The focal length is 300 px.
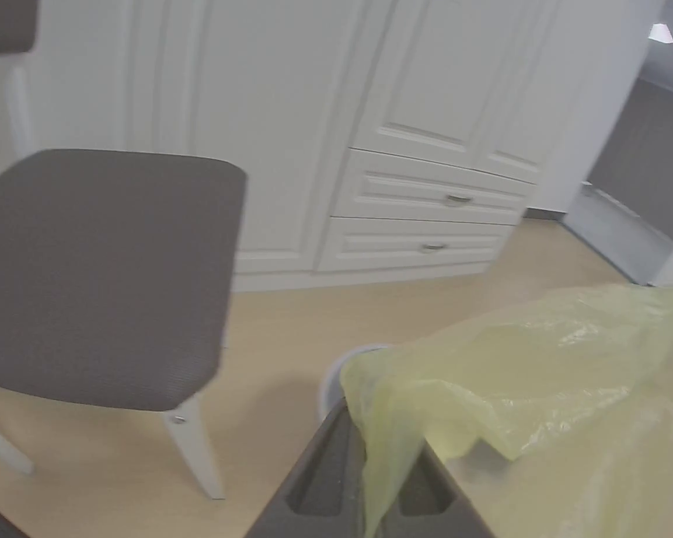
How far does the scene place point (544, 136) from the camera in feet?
2.638

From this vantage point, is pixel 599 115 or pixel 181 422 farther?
pixel 599 115

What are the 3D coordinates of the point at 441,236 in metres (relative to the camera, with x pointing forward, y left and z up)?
(0.955, -0.344, 0.107)

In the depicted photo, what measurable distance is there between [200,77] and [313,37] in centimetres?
21.6

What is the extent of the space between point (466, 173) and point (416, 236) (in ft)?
0.804

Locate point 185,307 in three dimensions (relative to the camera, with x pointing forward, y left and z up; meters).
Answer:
(0.219, 0.115, -0.030)

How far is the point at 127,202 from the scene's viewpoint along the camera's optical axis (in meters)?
0.305

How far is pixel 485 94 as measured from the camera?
64.5cm

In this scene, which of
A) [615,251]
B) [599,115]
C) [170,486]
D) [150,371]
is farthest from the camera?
[615,251]

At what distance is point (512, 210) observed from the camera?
1.004 metres

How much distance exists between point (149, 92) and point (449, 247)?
0.957 meters

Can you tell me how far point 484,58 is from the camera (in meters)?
0.573

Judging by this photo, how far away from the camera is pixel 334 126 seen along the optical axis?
600 mm

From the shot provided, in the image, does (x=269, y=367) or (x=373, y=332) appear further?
(x=373, y=332)

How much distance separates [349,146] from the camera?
25.31 inches

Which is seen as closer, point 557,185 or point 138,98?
point 138,98

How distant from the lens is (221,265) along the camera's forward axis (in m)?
0.271

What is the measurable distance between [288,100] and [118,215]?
39.3 centimetres

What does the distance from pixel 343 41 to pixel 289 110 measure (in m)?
0.170

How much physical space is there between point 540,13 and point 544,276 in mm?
1257

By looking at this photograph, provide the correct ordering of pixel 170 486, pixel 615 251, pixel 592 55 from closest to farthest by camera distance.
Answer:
1. pixel 170 486
2. pixel 592 55
3. pixel 615 251

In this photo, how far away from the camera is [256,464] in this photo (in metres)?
0.513

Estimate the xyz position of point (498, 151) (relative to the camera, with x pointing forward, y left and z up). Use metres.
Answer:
(0.789, -0.482, 0.351)
